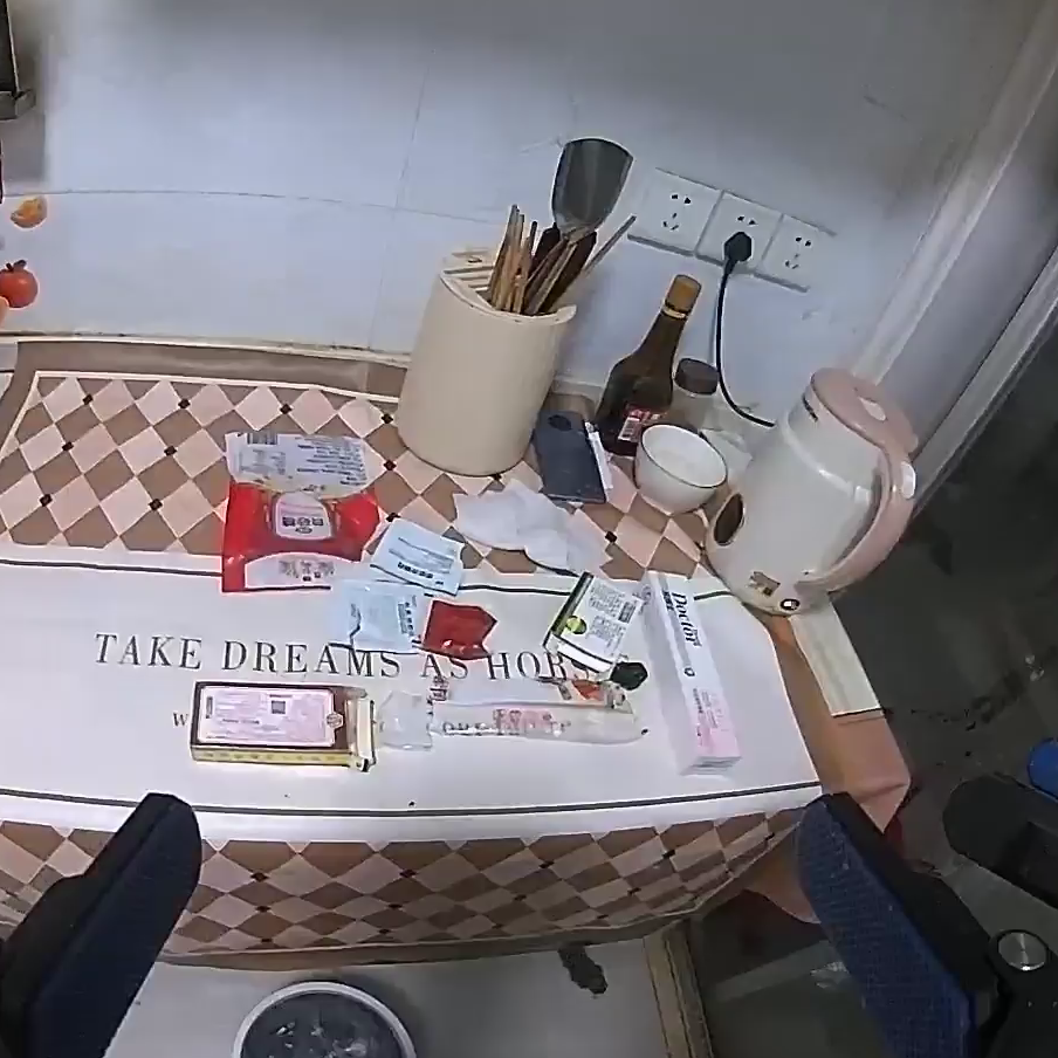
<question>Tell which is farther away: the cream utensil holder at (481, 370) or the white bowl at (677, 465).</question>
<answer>The white bowl is the farther one.</answer>
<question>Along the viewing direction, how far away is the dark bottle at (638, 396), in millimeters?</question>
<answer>That's 841 millimeters.</answer>
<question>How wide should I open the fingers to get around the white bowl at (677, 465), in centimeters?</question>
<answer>10.9 centimeters or so.</answer>
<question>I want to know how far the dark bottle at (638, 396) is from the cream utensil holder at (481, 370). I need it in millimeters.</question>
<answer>Roughly 233 millimeters.</answer>
